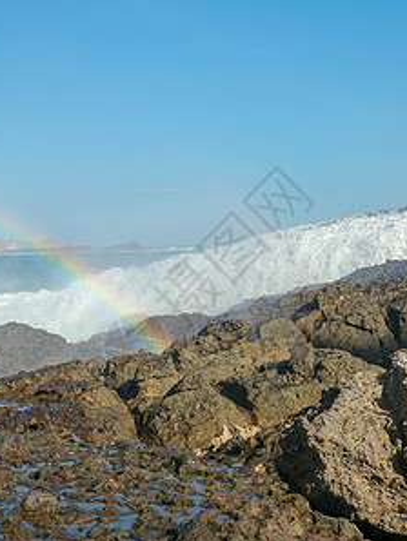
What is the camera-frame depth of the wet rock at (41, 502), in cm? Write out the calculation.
Edge pixels: (20, 503), (58, 504)
Actual size parallel to the image plane ≈ 32.5 cm
Size in pixels = √((58 − 20)² + (504 − 503)²) = 38 px
Focal length ≈ 590 px
Depth = focal length × actual size / size in pixels = 590 × 32.5 / 38 = 504.6 cm
